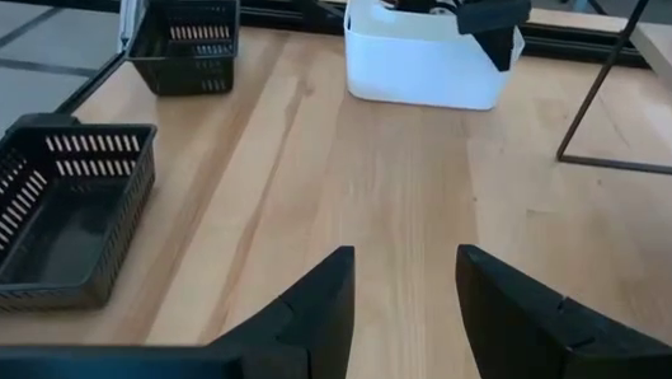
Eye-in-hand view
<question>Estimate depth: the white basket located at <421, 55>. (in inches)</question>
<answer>approximately 16.5 inches</answer>
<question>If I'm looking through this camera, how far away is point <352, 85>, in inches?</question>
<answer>approximately 18.3 inches</answer>
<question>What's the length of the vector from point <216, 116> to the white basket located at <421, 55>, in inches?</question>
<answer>approximately 8.8 inches</answer>
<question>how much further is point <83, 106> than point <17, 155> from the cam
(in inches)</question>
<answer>approximately 4.3 inches</answer>
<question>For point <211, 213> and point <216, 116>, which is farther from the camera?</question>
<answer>point <216, 116></answer>
